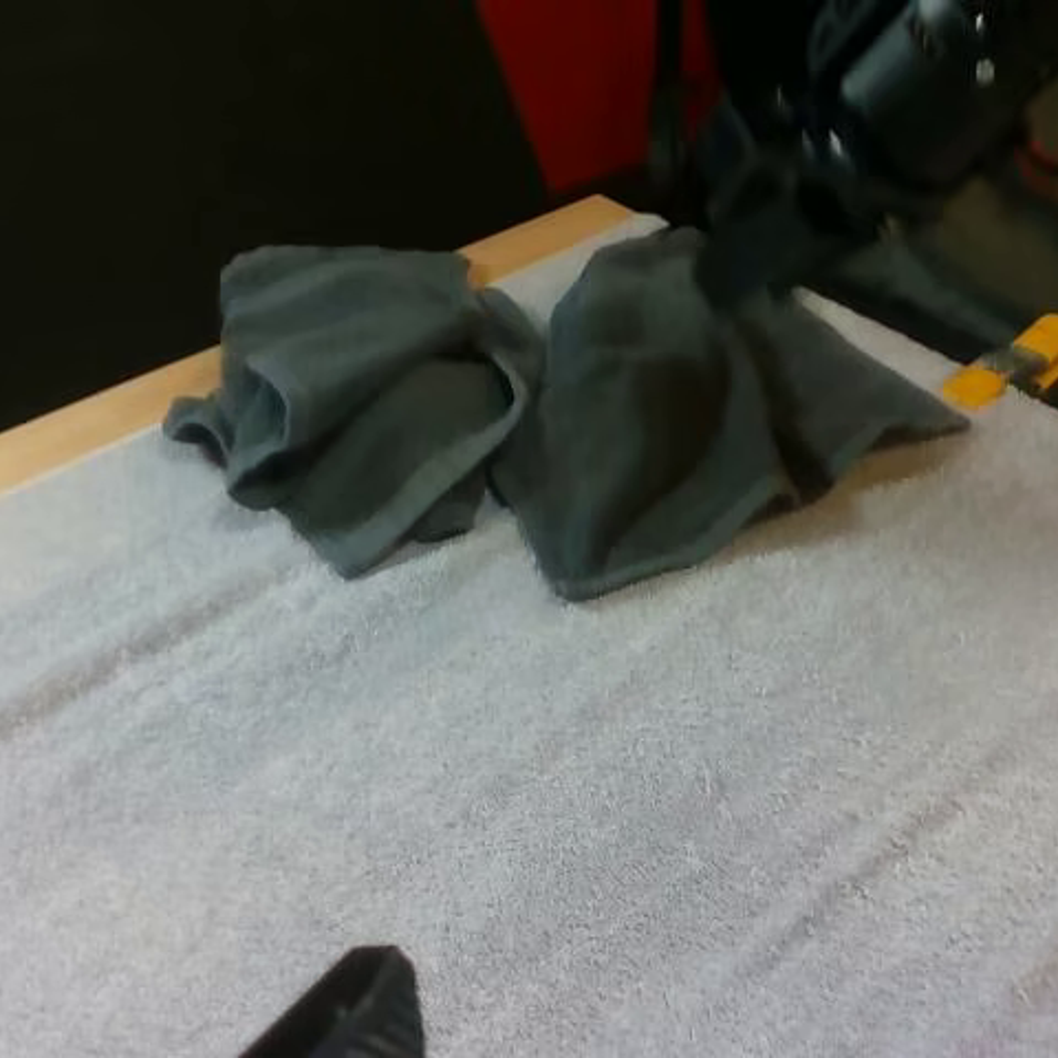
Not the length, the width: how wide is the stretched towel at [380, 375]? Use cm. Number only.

13.0

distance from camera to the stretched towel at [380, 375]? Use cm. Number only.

55.1

